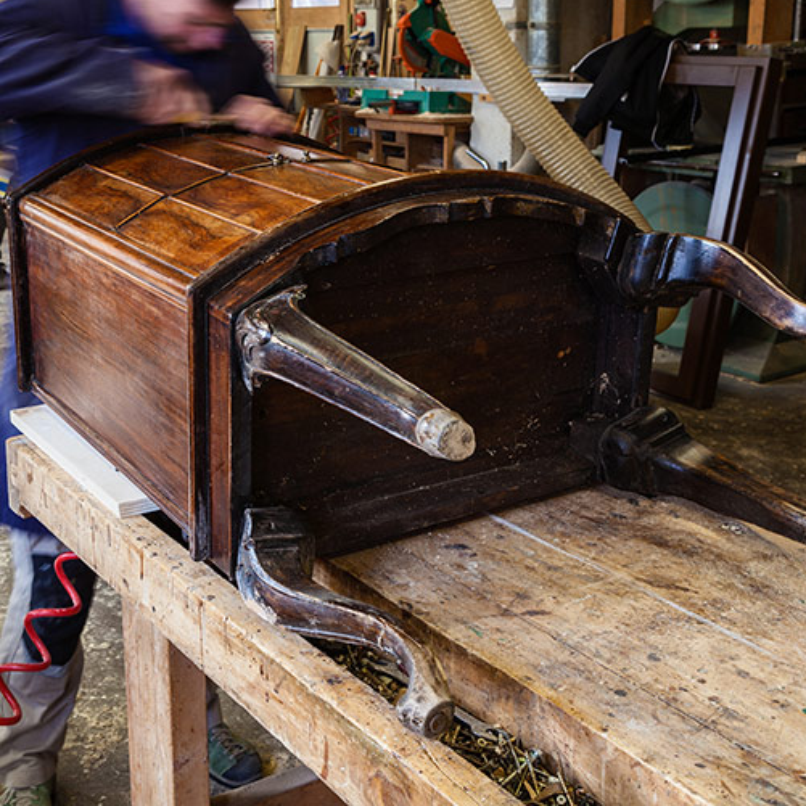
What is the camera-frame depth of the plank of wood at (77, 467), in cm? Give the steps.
Edge pixels: (20, 408), (140, 516)
Real size across the view ~ 22.1 cm
Size in pixels = sqrt((140 - 20)**2 + (516 - 408)**2) = 161 px
Focal length ~ 1070 px
Distance = focal length * real size / size in pixels = 1070 * 22.1 / 161 = 146.9 cm
